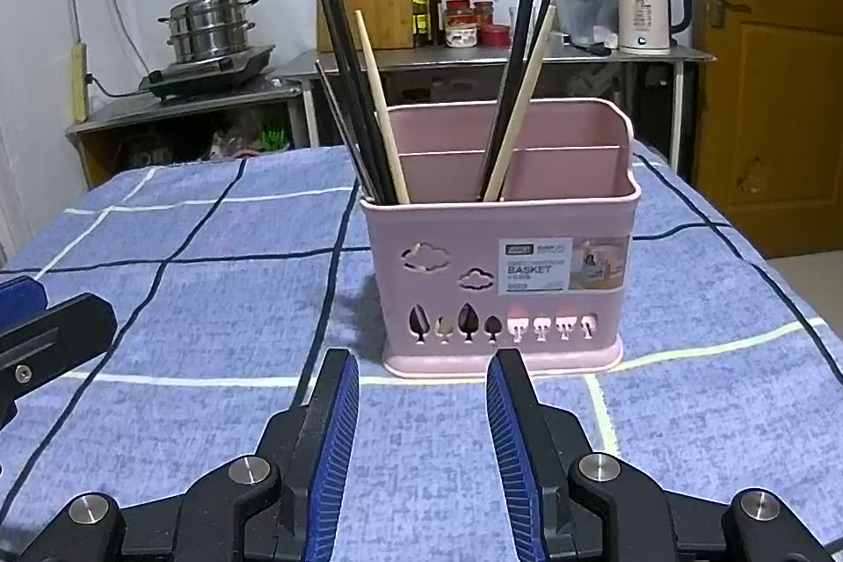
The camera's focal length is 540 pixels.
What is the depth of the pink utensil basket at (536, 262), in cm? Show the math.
Physical size ≈ 13.7 cm
Edge pixels: (370, 243), (631, 233)
Size in pixels = √((631 - 370)² + (243 - 233)²) = 261 px
Distance = focal length × physical size / size in pixels = 540 × 13.7 / 261 = 28.3 cm
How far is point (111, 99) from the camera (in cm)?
150.7
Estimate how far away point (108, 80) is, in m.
1.506
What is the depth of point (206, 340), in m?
0.358
